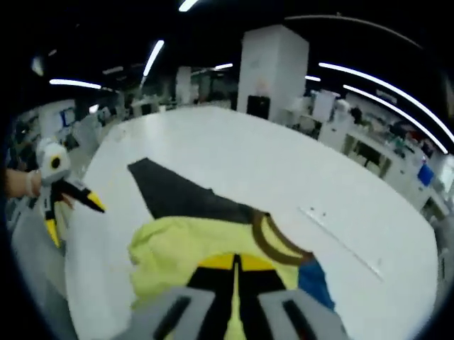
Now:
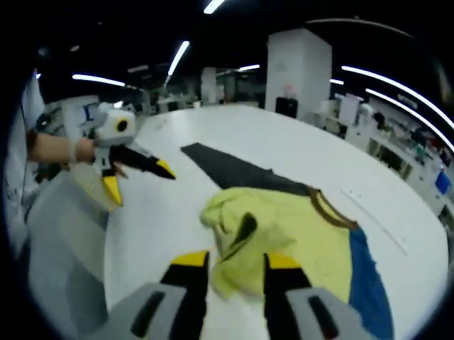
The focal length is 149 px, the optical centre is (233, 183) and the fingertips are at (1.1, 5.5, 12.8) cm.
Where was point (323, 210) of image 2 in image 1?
[267, 242]
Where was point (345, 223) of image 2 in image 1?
[295, 257]
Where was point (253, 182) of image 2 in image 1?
[186, 208]
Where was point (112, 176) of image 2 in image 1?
[51, 219]
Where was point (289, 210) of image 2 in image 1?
[222, 244]
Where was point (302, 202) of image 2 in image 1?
[240, 233]
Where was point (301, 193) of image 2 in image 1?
[242, 221]
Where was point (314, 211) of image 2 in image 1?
[254, 244]
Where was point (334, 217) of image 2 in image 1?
[280, 251]
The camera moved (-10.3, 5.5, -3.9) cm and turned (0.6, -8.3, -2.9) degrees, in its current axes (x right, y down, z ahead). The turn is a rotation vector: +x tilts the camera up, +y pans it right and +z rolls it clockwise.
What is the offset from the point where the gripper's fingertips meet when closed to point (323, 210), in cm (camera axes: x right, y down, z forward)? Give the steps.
In image 1: (267, 242)
Lens distortion: noticeable, but triangulation still works here
Corrected for the turn = (267, 242) rotated by (-0.6, 8.3, 2.9) degrees = (288, 249)
Parallax in y = 249 - 210 = 39 px
Pixels from centre = 249 - 183 = 66 px
Depth = (focal length * move down - pixels from centre * move ahead) / parallax = (149 * 5.5 - 66 * (-3.9)) / 39 = (819.5 - (-257.4)) / 39 = 1076.9 / 39 = 27.6 cm
Right of the camera ≈ 19.5 cm
Down from the camera ≈ 5.7 cm
Offset = (right, down, depth) - fingertips = (19.5, 5.7, 27.6) - (1.1, 5.5, 12.8) = (18.4, 0.2, 14.8) cm
Between the fingers? no
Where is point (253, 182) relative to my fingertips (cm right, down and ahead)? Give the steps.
In image 1: (186, 208)
Lens distortion: small
Corrected for the turn = (186, 208) rotated by (-0.6, 8.3, 2.9) degrees = (208, 207)
Parallax in x = 208 - 253 = -45 px
Pixels from centre = 208 - 233 = -25 px
Depth = (focal length * move right - pixels from centre * move ahead) / parallax = (149 * (-10.3) - (-25) * (-3.9)) / (-45) = (-1534.7 - 97.5) / (-45) = -1632.2 / (-45) = 36.3 cm
Right of the camera ≈ 4.9 cm
Down from the camera ≈ -0.4 cm
Offset = (right, down, depth) - fingertips = (4.9, -0.4, 36.3) - (1.1, 5.5, 12.8) = (3.8, -5.9, 23.5) cm
Between the fingers? no
